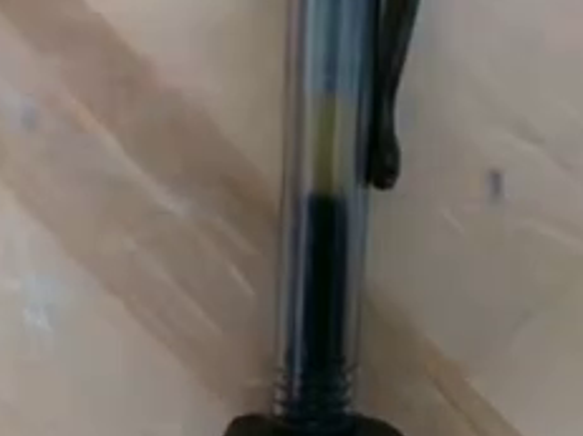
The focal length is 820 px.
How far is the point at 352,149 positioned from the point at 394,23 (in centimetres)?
1.2

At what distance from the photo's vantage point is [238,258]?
0.087 meters

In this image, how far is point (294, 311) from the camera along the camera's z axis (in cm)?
8.6

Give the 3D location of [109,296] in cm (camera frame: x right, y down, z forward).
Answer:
(-2.0, 0.9, 8.8)

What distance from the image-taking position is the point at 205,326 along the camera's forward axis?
0.289ft

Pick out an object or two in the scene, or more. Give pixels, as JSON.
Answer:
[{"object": "clear black pen", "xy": [329, 152]}]

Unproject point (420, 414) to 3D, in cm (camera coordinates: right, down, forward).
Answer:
(1.4, 2.2, 9.0)

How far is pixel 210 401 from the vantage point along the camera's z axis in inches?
3.58

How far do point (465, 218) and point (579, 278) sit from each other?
14 millimetres

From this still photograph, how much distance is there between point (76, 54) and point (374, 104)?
29 millimetres

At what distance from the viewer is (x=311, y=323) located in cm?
8.6

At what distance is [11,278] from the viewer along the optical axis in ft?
0.286

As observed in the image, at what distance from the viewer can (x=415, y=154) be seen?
0.265 feet

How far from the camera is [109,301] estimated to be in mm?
88
